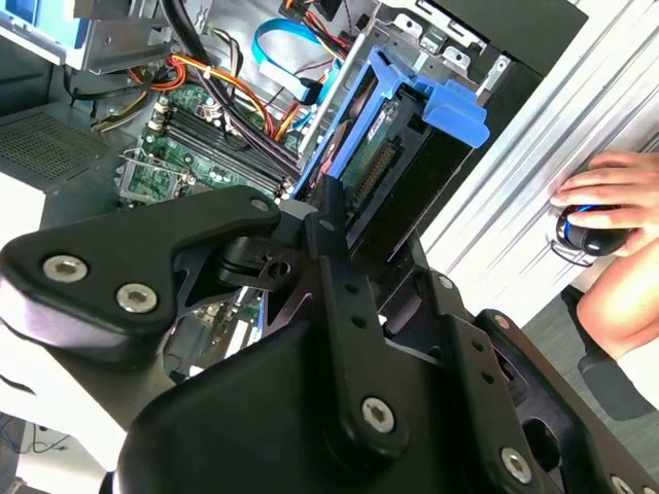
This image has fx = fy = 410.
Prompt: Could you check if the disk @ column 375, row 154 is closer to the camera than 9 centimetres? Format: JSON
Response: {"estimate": false}

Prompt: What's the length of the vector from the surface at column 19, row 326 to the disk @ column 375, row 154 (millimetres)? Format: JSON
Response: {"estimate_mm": 105}

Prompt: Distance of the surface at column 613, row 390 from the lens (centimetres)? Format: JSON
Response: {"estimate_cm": 70.8}

